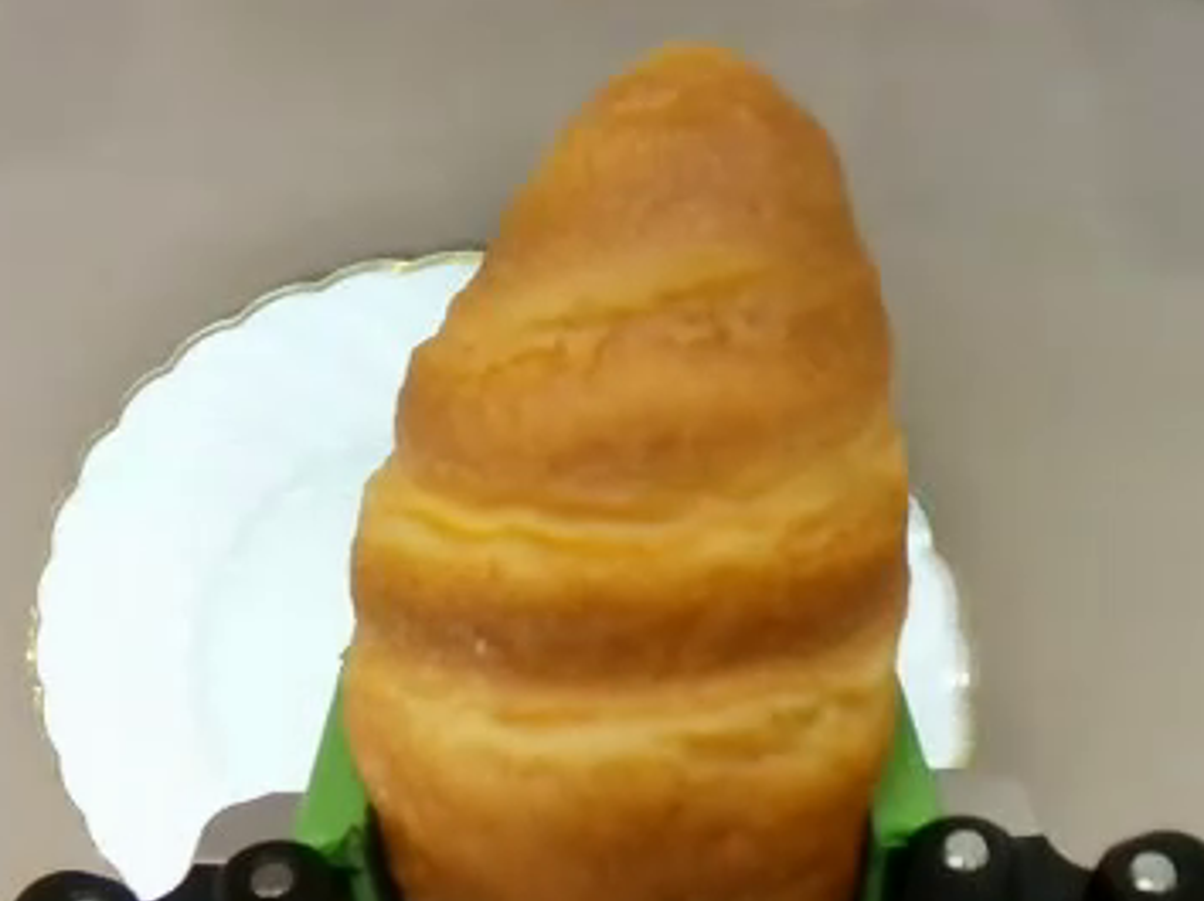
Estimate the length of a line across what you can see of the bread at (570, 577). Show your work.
True size ≈ 5.3 cm
Opposite edges: (353, 560), (903, 605)
Size in pixels = √((903 − 353)² + (605 − 560)²) = 552 px
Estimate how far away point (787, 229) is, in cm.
10.5
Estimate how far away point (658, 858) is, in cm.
10.5
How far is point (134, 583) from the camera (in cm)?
27.7
